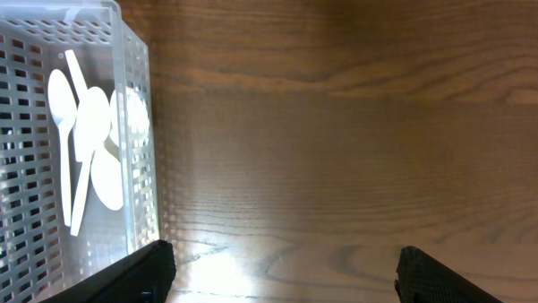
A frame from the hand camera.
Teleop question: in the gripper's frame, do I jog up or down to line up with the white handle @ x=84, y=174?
To aim directly at the white handle @ x=84, y=174, the end effector must shift, in its own frame, down.
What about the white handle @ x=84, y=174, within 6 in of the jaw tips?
No
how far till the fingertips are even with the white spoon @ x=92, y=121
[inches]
Along where the gripper points, the separation between its tips and the white spoon @ x=92, y=121 is 8.6 in.
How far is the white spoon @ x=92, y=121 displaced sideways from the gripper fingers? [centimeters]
I need to move sideways to line up with the white spoon @ x=92, y=121, and the move is 20.3 cm to the left.
